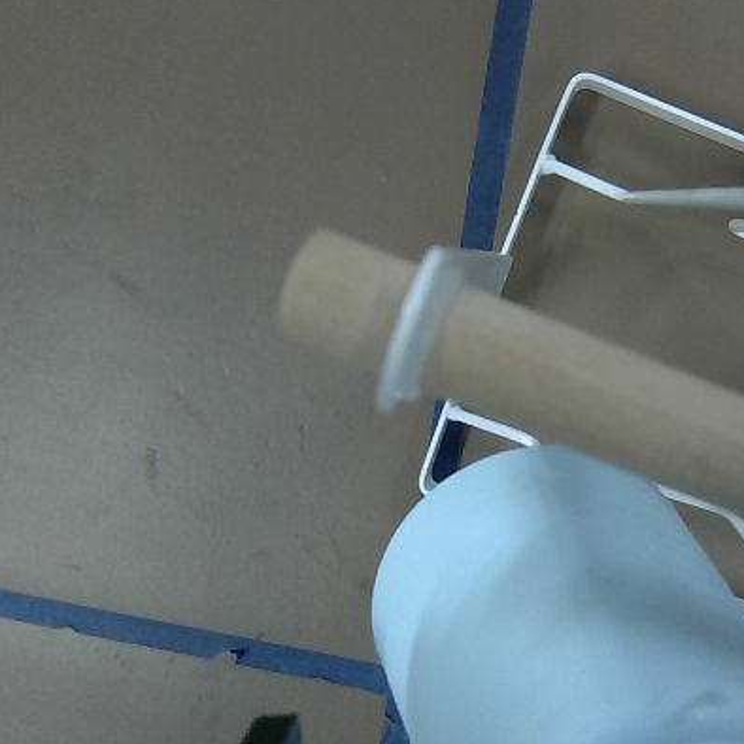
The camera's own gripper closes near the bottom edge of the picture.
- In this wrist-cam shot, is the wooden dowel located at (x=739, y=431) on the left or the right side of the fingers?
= right
